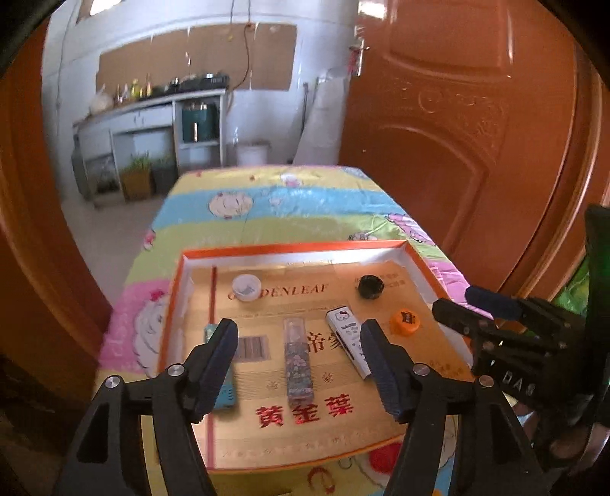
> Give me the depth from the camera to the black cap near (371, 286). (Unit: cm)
26.5
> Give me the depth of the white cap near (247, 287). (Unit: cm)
24.7
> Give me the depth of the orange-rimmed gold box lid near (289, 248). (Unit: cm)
28.1
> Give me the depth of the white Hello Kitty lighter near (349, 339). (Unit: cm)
20.5
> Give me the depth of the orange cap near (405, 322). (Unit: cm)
22.6
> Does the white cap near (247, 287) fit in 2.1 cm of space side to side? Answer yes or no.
no
